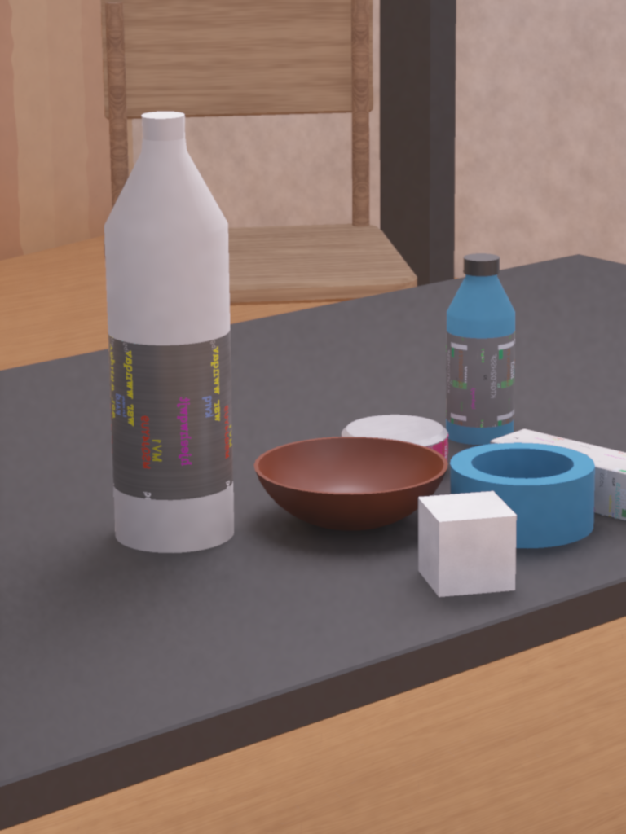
Q: I want to know how far the bowl at (350, 475) is from the bottle at (169, 351). (in metres) No need to be exact. Number only.
A: 0.2
Q: Let me know whether the bowl at (350, 475) is farther from the camera than 4 m.
A: No.
Q: Is the cube at (466, 543) or point (545, 769) the nearer one?
A: cube at (466, 543)
Q: For this image, determine the depth of the bottle at (169, 351). (in metres) No need to be exact. Number only.
A: 1.6
Q: What depth does the camera see point (160, 510) at (metres)? No need to be exact. Number only.
A: 1.7
